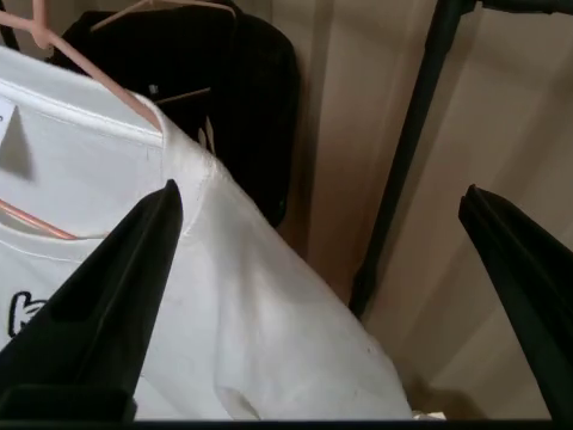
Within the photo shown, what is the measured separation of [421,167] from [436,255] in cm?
21.0

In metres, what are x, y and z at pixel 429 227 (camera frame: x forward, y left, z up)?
(0.766, -0.285, -0.025)

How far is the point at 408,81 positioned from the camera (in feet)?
1.96

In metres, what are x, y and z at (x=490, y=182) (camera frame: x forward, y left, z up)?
(0.635, -0.340, 0.055)

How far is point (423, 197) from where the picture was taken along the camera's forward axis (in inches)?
28.71

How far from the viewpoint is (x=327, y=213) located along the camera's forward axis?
2.884 ft

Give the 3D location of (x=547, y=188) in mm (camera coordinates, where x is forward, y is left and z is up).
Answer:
(588, -406, 42)

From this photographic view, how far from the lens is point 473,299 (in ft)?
2.67

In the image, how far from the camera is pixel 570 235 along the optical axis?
610 mm

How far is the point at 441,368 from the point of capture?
3.335 feet

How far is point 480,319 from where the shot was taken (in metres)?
0.84

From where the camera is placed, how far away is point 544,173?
1.897 ft

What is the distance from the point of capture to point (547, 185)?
0.59m
